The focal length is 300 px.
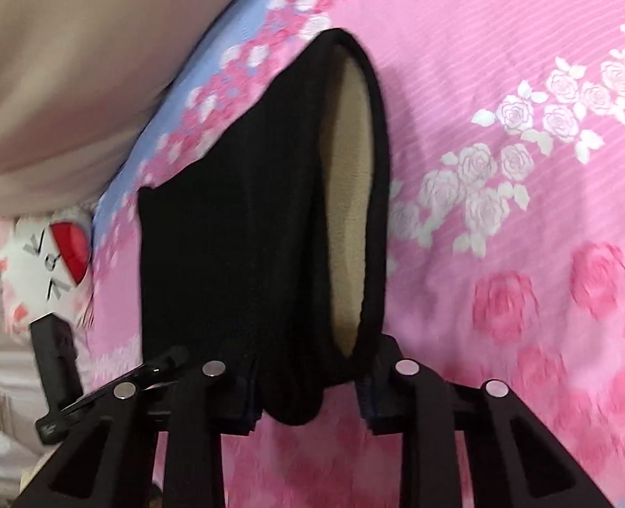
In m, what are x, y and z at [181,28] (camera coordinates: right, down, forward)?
(-0.175, -0.293, 0.289)

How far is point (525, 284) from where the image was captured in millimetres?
126

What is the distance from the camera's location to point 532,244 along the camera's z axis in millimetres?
124

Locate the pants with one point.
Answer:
[234,228]

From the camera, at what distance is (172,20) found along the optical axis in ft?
0.86

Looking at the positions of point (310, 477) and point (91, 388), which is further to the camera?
point (91, 388)

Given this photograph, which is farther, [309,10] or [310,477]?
[309,10]

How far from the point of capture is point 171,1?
0.23 metres

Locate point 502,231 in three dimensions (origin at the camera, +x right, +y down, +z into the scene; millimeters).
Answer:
(99, -10, 135)

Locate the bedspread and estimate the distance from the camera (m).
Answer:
(535,257), 0.123 m

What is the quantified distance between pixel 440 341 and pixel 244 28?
40.9 cm

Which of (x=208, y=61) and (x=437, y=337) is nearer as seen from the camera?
(x=437, y=337)

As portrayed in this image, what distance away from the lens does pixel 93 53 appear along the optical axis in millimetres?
234

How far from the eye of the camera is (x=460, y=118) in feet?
0.49

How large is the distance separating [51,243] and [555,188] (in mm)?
968

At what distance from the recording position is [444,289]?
154 millimetres

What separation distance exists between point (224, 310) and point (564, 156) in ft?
0.85

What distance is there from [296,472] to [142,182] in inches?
20.00

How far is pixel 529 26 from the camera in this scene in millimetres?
114
